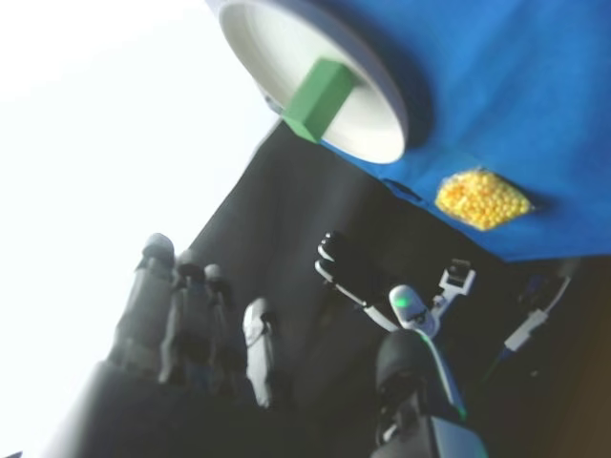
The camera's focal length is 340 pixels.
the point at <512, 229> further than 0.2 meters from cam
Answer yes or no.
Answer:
Yes
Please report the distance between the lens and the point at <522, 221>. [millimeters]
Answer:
~303 millimeters
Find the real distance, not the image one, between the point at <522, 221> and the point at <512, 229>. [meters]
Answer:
~0.041 meters
